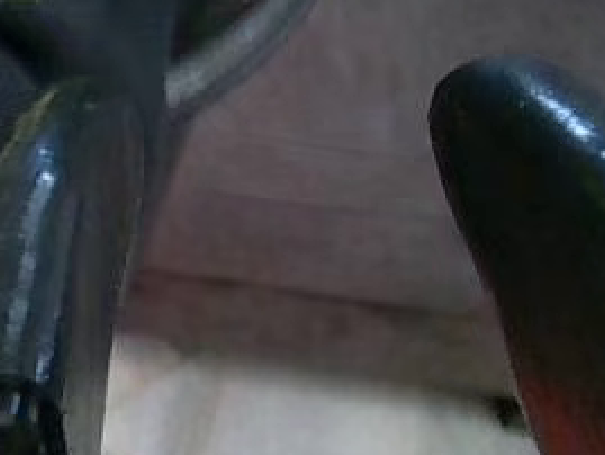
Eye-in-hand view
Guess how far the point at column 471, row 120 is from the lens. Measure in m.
I'd estimate 0.097 metres.
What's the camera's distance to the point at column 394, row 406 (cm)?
Around 99.5 centimetres.
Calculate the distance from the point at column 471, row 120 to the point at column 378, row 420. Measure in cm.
It's about 90.5 centimetres.
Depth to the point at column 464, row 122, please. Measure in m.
Its depth is about 0.099 metres.
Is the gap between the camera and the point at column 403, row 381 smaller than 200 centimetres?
Yes.
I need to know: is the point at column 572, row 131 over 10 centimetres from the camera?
No.
